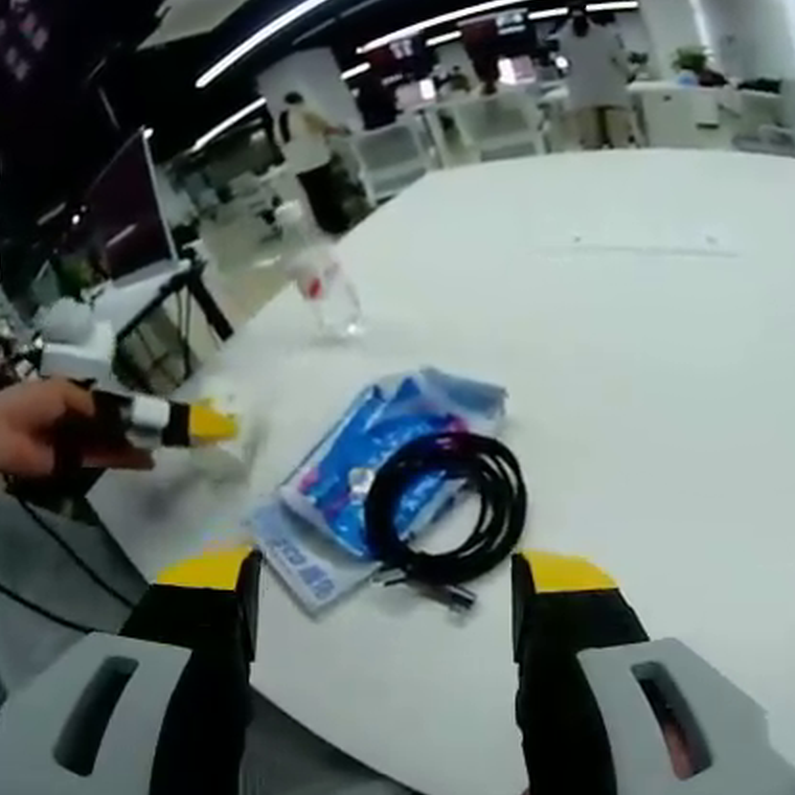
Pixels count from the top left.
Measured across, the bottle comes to 5.6 cm.
